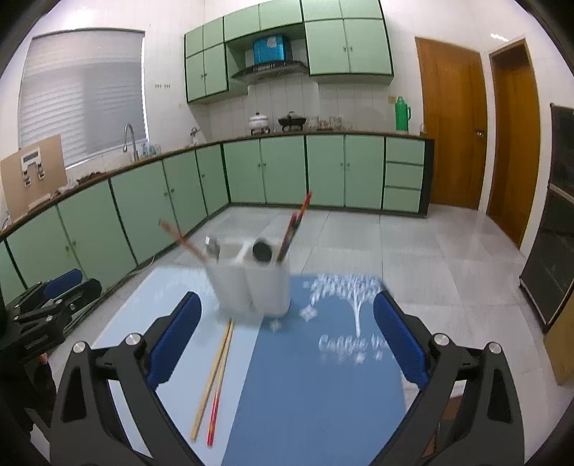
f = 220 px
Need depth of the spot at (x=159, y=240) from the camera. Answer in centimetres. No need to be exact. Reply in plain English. The spot at (x=159, y=240) appears at a camera distance of 156 centimetres.
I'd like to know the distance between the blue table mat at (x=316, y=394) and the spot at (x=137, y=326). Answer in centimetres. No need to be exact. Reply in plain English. Going straight from the blue table mat at (x=316, y=394) to the spot at (x=137, y=326) covers 37 centimetres.
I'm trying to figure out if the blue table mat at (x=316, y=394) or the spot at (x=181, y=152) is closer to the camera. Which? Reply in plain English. Between the blue table mat at (x=316, y=394) and the spot at (x=181, y=152), the one closer to the camera is the blue table mat at (x=316, y=394).
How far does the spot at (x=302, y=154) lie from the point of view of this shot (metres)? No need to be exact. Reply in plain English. Along the camera's viewing axis, the spot at (x=302, y=154) is 1.98 metres out.
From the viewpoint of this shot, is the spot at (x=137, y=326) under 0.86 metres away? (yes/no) Yes
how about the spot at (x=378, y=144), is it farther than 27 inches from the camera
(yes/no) Yes
